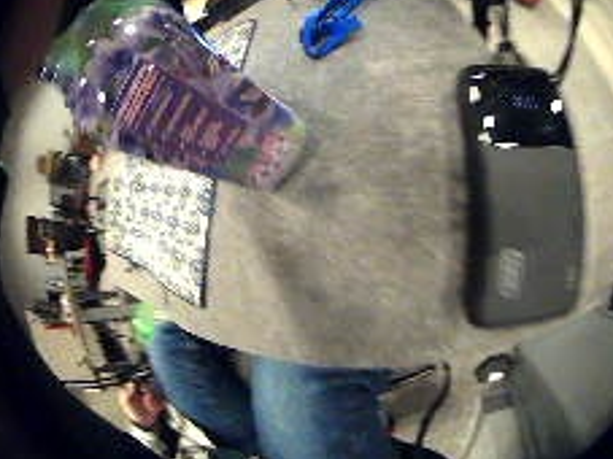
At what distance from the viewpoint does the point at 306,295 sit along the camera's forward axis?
14.5 centimetres

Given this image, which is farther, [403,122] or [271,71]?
[271,71]

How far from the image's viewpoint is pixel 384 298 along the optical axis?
0.123m

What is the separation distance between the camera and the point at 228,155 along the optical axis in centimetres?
10.7

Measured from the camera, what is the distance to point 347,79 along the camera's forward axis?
141 mm

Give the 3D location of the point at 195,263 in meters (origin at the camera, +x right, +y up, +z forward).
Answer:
(-0.103, -0.035, 0.183)

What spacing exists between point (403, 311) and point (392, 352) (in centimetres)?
3.0

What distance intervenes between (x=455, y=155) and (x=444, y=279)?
3.10 inches

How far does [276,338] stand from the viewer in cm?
14.9

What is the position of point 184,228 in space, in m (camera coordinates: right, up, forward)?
(-0.123, -0.003, 0.194)

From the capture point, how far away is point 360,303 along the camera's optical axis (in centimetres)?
12.9

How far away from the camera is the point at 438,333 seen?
0.345 feet

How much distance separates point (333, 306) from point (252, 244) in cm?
8.1

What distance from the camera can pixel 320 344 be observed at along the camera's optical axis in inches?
5.41

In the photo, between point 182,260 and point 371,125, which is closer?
point 371,125

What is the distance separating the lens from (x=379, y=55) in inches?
4.97

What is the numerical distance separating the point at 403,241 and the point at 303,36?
0.662ft

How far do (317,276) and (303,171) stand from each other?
0.080 meters

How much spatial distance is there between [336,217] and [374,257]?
37 mm

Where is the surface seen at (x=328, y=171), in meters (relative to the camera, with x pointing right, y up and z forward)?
(0.016, 0.043, 0.146)
